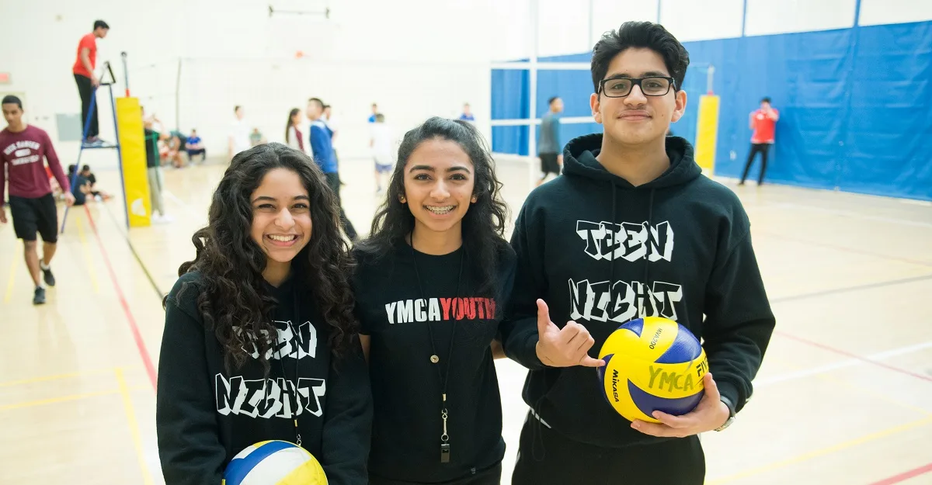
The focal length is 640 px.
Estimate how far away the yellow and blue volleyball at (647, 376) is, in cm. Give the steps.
Opposite edges: (598, 369), (708, 369)
True span ≈ 27.9 cm
Span in pixels = 708 − 598 = 110 px
Distance from the camera = focal length × true span / span in pixels = 640 × 27.9 / 110 = 162.3 cm
